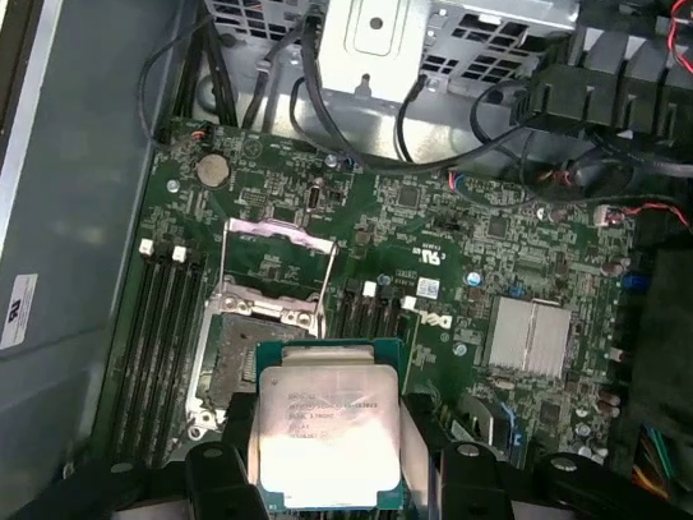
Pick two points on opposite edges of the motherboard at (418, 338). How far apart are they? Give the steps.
True span ~ 30.4 cm
Opposite edges: (124, 283), (609, 375)
Apparent span = sqrt((609 - 124)**2 + (375 - 283)**2) = 494 px
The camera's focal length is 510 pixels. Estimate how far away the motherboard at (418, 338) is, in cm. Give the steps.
Distance from the camera = focal length * true span / apparent span = 510 * 30.4 / 494 = 31.4 cm
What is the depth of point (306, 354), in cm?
16.1
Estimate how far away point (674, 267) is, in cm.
27.0
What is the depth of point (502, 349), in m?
0.300
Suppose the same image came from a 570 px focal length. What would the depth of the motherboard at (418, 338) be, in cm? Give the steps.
Distance from the camera = focal length * true span / apparent span = 570 * 30.4 / 494 = 35.1 cm
